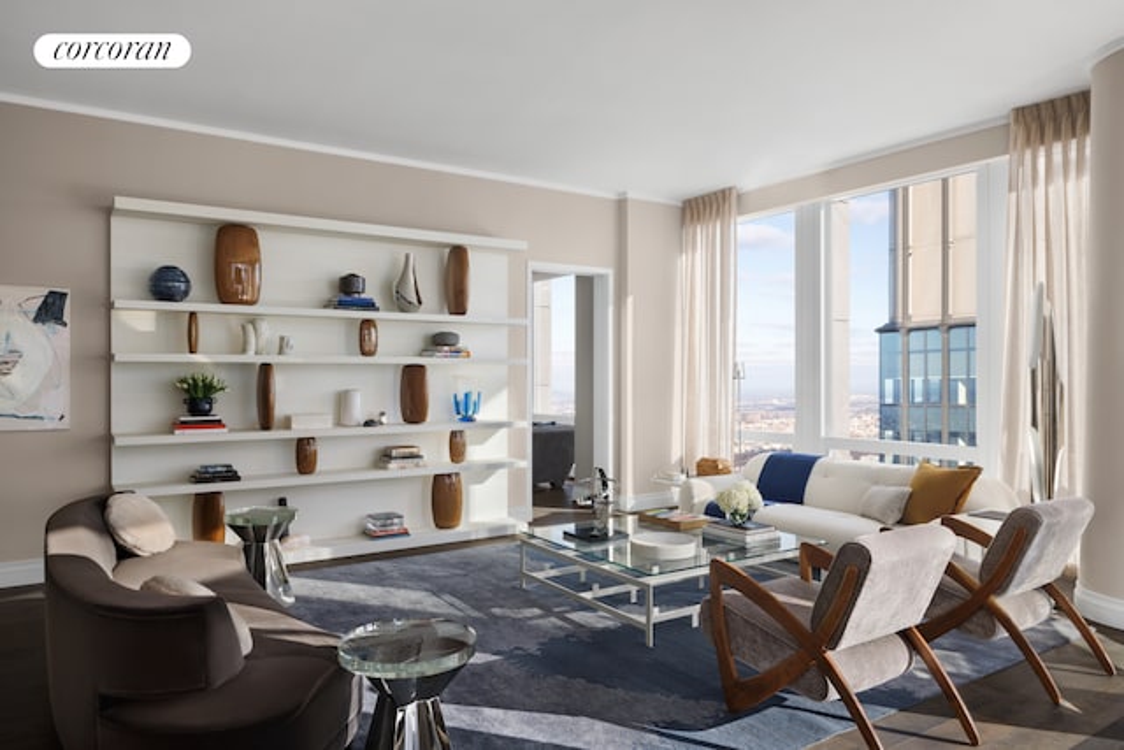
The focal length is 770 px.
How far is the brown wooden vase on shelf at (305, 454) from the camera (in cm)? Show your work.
Edges: (306, 437), (306, 475)
Actual span ≈ 26.9 cm
Span in the image = 475 - 437 = 38 px
Depth = focal length · actual span / span in the image = 770 · 26.9 / 38 = 545.1 cm
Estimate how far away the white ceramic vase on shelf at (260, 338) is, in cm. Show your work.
Edges: (259, 317), (263, 354)
Actual span ≈ 25.3 cm
Span in the image = √((263 - 259)² + (354 - 317)²) = 37 px
Depth = focal length · actual span / span in the image = 770 · 25.3 / 37 = 526.5 cm
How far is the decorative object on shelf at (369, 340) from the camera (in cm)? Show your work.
Edges: (368, 318), (368, 356)
Actual span ≈ 28.4 cm
Span in the image = 356 - 318 = 38 px
Depth = focal length · actual span / span in the image = 770 · 28.4 / 38 = 575.5 cm
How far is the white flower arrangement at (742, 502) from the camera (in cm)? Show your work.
Edges: (722, 513), (758, 490)
Actual span ≈ 23.7 cm
Span in the image = √((758 - 722)² + (513 - 490)²) = 43 px
Depth = focal length · actual span / span in the image = 770 · 23.7 / 43 = 424.4 cm
